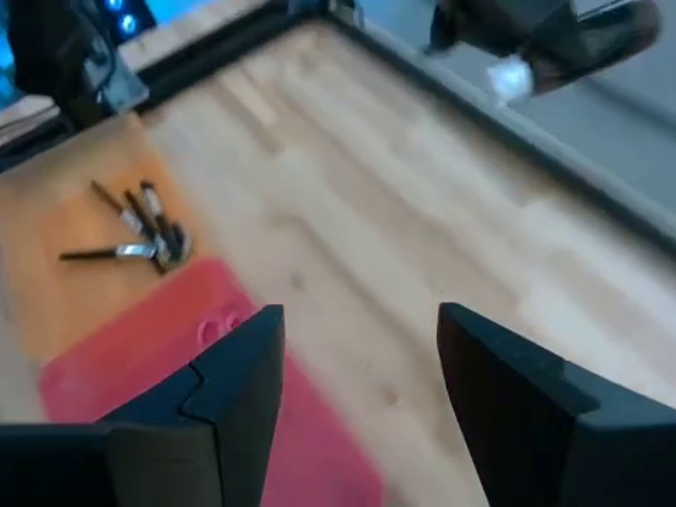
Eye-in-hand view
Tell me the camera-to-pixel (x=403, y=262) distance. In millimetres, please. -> 462
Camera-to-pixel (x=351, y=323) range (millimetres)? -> 436
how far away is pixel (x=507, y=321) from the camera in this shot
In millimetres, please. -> 417
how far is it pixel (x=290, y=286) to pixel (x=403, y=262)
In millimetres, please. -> 116
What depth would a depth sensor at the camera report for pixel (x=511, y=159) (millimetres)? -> 511
